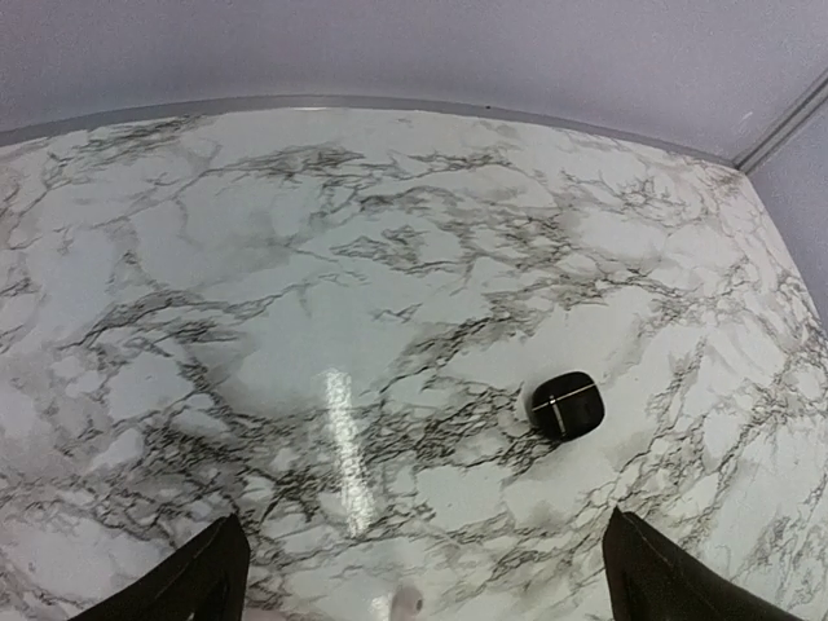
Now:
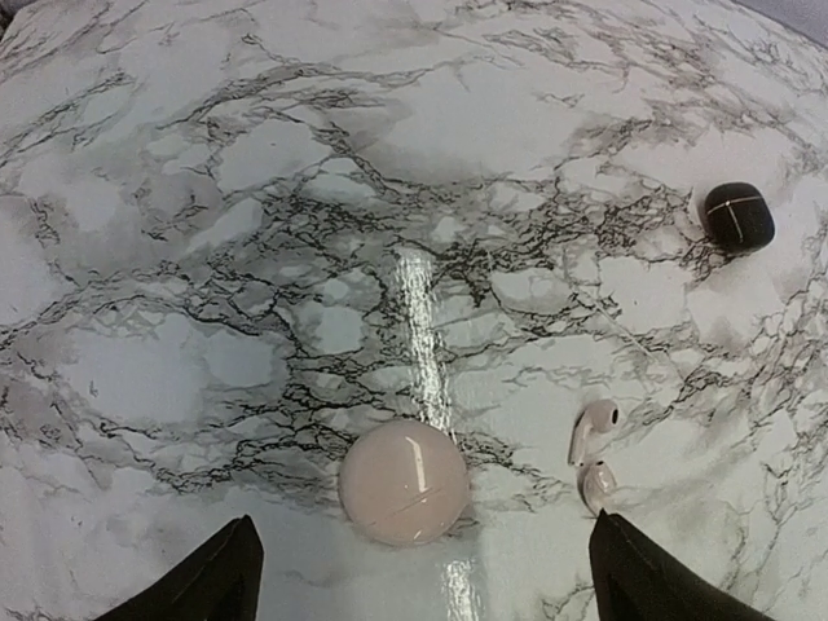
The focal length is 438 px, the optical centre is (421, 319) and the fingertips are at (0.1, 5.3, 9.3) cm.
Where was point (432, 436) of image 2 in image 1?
out of view
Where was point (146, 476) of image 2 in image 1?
out of view
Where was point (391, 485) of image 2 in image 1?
out of view
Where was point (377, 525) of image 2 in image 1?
out of view
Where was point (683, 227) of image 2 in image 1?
[507, 425]
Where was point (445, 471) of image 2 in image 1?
out of view
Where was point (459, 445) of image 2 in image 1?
out of view
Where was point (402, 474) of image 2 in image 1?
out of view
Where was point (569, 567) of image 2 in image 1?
out of view
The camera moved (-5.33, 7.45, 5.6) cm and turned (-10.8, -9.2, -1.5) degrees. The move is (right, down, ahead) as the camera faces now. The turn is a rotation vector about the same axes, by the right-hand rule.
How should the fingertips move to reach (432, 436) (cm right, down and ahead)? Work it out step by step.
Same point in image 1: out of view, so can't triangulate
Depth ≈ 16.6 cm
Right of the camera ≈ 0.4 cm
Down from the camera ≈ 4.6 cm
Offset = (right, down, depth) - fingertips = (0.4, 4.6, 16.6) - (0.1, 5.3, 9.3) = (0.3, -0.7, 7.3) cm
If I closed now, would that point be between the fingertips? no
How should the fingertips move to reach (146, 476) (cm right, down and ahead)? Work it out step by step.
Same point in image 1: out of view, so can't triangulate
Depth ≈ 15.7 cm
Right of the camera ≈ -12.0 cm
Down from the camera ≈ 6.9 cm
Offset = (right, down, depth) - fingertips = (-12.0, 6.9, 15.7) - (0.1, 5.3, 9.3) = (-12.1, 1.6, 6.4) cm
If I closed now, would that point be between the fingertips? no
